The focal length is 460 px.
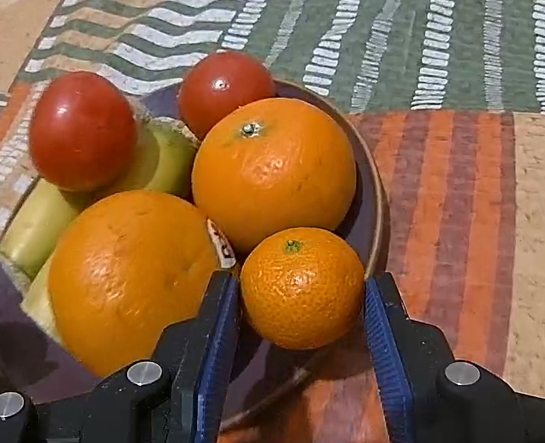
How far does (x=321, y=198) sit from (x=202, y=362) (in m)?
0.09

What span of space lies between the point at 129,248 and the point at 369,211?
0.09 metres

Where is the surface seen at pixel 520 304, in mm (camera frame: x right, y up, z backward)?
(87, -31, -145)

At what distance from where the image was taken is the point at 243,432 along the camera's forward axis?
5.58 inches

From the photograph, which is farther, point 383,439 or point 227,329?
point 383,439

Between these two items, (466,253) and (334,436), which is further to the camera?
(466,253)

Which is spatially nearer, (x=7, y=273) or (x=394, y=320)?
(x=394, y=320)

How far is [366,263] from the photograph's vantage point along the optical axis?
0.16 meters

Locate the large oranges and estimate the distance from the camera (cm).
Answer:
(274, 171), 15.5 cm

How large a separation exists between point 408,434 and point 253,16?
298 millimetres

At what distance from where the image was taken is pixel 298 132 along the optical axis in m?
0.16

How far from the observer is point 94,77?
0.569 feet

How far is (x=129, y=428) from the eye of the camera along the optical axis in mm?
67

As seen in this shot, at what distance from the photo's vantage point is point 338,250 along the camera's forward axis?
4.60 inches

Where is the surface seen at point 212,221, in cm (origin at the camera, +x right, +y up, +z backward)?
(-2.2, 0.0, -16.8)

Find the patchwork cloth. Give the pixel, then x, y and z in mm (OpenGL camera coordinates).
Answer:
(460,18), at (119, 127, -254)

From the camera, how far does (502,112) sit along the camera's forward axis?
0.675ft

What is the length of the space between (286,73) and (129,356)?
0.626ft

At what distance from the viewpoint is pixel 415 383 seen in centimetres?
7.7
